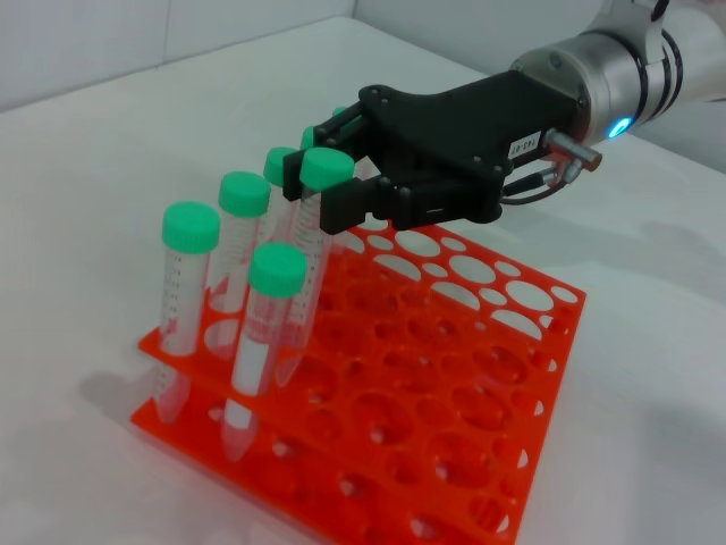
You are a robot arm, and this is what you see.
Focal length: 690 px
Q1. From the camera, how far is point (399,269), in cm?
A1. 40.9 centimeters

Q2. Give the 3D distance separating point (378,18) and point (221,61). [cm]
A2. 31.3 centimeters

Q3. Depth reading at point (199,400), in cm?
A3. 32.3 centimeters

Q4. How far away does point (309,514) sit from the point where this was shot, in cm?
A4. 29.4 centimeters

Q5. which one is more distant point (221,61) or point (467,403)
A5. point (221,61)

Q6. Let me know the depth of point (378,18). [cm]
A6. 92.7 centimeters

